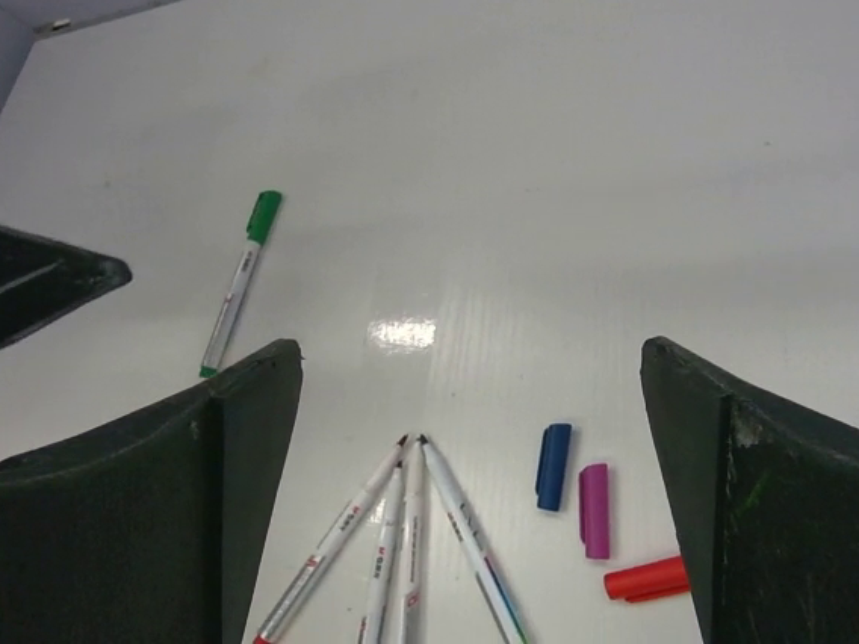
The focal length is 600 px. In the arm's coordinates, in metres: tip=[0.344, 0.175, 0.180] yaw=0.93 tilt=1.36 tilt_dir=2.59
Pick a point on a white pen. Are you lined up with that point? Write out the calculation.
White pen: at (324, 560)
Going straight down, the gripper lands at: (605, 457)
Offset right in the image ~ -0.152 m
Offset up in the image ~ -0.045 m
Image right, in the arm's axes = (cos(yaw), sin(yaw)) = (cos(0.93), sin(0.93)) = (0.598, 0.802)
Image up, in the arm's axes = (-sin(yaw), cos(yaw)) = (-0.802, 0.598)
Move = offset right * image right + offset up * image up = -0.152 * (0.598, 0.802) + (-0.045) * (-0.802, 0.598) = (-0.055, -0.149) m
New position = tip + move = (0.344, 0.175) + (-0.055, -0.149) = (0.289, 0.026) m
Distance to move = sqrt((-0.055)**2 + (-0.149)**2) = 0.159 m
Lined up (within 0.02 m)? 0.159 >= 0.02, so no
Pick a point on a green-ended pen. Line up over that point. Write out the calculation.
Green-ended pen: at (268, 204)
Going straight down, the gripper lands at: (605, 457)
Offset right in the image ~ -0.220 m
Offset up in the image ~ 0.189 m
Image right, in the arm's axes = (cos(yaw), sin(yaw)) = (cos(0.93), sin(0.93)) = (0.598, 0.802)
Image up, in the arm's axes = (-sin(yaw), cos(yaw)) = (-0.802, 0.598)
Move = offset right * image right + offset up * image up = -0.220 * (0.598, 0.802) + 0.189 * (-0.802, 0.598) = (-0.283, -0.063) m
New position = tip + move = (0.344, 0.175) + (-0.283, -0.063) = (0.061, 0.112) m
Distance to move = sqrt((-0.283)**2 + (-0.063)**2) = 0.290 m
Lined up already (within 0.02 m)? 0.290 >= 0.02, so no
